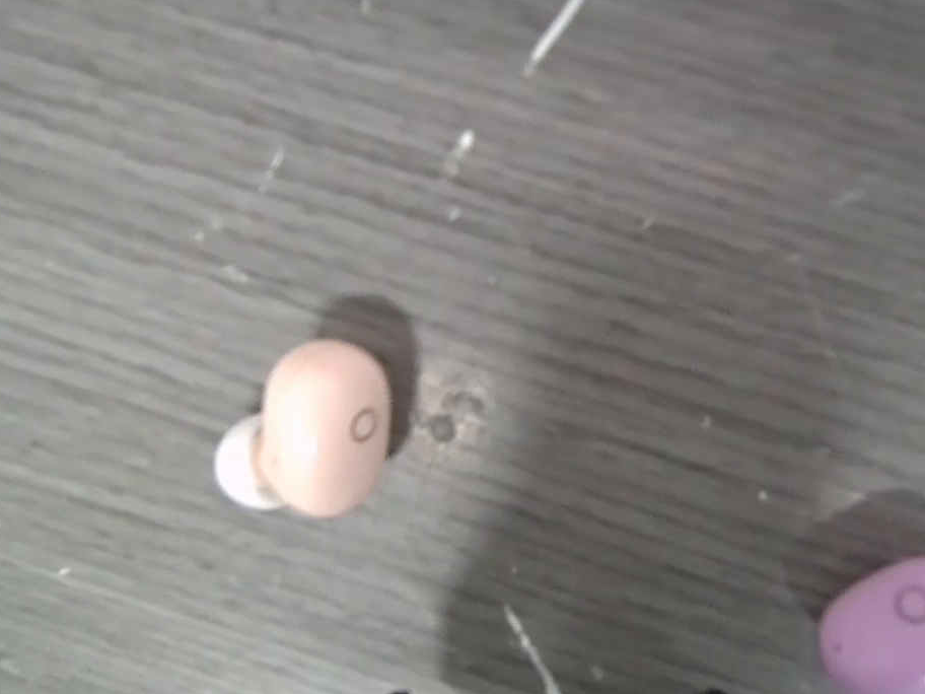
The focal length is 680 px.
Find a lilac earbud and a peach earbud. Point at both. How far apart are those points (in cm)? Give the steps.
Lilac earbud: pixel (909, 632), depth: about 8.5 cm
Peach earbud: pixel (300, 455), depth: about 8.3 cm
Difference across the image: about 7.8 cm
Depth difference = 8.5 - 8.3 = 0.2 cm
Total distance = sqrt(difference across the image^2 + depth difference^2) = sqrt(7.8^2 + 0.2^2) = 7.8 cm
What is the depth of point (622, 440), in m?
0.093
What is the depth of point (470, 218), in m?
0.088
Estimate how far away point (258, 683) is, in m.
0.113
